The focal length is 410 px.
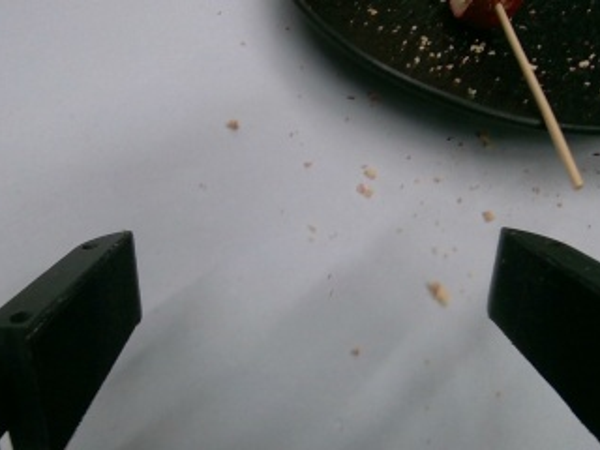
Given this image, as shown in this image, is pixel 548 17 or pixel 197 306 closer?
pixel 197 306

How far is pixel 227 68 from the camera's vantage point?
0.167 meters

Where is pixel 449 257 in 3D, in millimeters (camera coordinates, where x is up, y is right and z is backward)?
(-11, 48, -135)

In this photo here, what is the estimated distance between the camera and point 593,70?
0.174 m

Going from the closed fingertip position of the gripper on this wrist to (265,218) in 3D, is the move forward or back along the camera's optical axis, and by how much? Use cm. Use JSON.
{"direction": "forward", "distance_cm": 2.0}

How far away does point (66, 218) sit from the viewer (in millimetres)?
125

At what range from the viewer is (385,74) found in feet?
0.468

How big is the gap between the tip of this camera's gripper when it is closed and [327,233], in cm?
2.2

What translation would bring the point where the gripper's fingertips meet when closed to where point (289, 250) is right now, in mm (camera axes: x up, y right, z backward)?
(0, -5, -16)

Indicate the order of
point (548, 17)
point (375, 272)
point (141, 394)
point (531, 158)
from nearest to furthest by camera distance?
point (141, 394) < point (375, 272) < point (531, 158) < point (548, 17)

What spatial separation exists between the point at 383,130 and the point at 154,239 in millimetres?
95

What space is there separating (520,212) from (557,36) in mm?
97

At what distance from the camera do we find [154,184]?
0.135 meters

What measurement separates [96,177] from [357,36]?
0.353 ft

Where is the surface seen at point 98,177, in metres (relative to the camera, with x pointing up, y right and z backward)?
(0.016, -0.069, -0.134)

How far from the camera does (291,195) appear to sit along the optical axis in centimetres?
14.0

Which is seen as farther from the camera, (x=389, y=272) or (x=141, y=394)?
(x=389, y=272)

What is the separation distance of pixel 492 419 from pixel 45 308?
0.366 feet

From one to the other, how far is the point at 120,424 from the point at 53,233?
0.203 feet

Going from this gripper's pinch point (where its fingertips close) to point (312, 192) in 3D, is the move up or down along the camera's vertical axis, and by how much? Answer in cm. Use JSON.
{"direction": "up", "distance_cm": 1.9}

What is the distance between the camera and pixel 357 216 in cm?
13.9

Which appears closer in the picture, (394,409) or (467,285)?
(394,409)

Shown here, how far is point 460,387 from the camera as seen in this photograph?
11.5 centimetres

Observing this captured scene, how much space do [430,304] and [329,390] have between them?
41 millimetres

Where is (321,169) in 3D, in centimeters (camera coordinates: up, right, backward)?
(2.0, 0.7, -14.7)

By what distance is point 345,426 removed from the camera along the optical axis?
106 mm

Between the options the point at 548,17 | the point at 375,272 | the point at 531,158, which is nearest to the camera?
the point at 375,272
